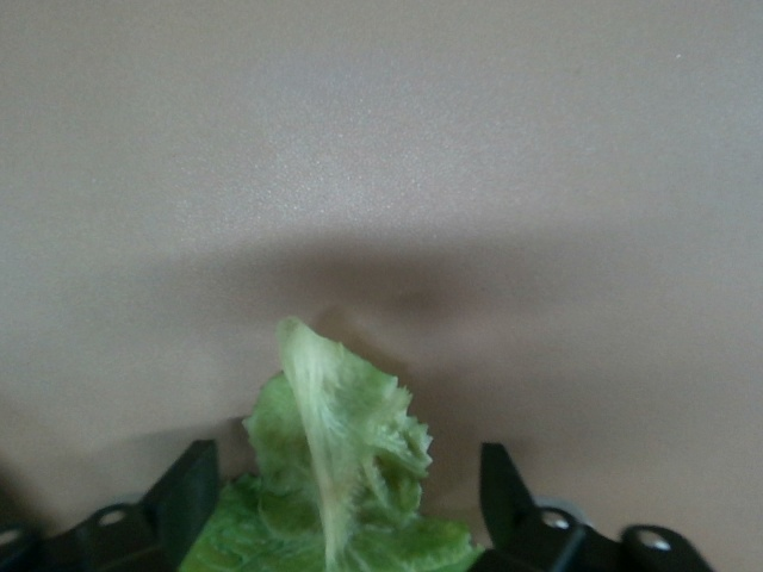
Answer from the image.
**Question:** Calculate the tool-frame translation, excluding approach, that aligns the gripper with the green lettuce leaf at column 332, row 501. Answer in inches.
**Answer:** 0.2 inches left, 0.1 inches down

